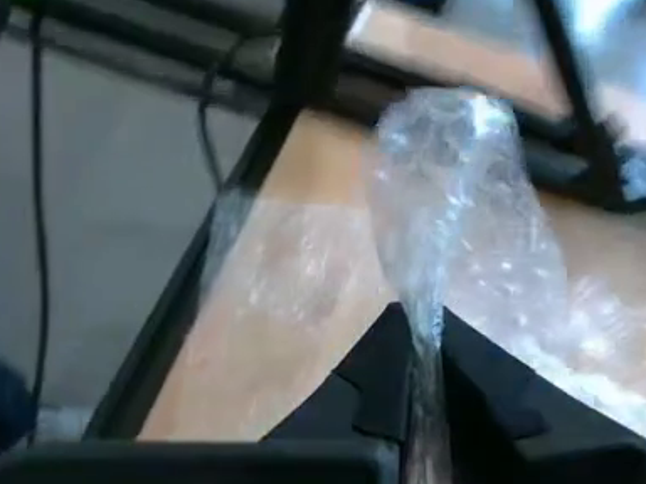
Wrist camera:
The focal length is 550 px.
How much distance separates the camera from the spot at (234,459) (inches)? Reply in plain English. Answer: Maybe 1.4 inches.
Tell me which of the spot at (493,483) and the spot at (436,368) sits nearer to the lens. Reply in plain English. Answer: That's the spot at (493,483).
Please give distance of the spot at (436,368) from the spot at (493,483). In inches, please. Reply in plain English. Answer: That's roughly 1.0 inches.
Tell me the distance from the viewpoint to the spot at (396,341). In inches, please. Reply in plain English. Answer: 3.4 inches or so.
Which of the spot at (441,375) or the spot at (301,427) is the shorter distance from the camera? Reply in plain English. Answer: Should be the spot at (301,427).
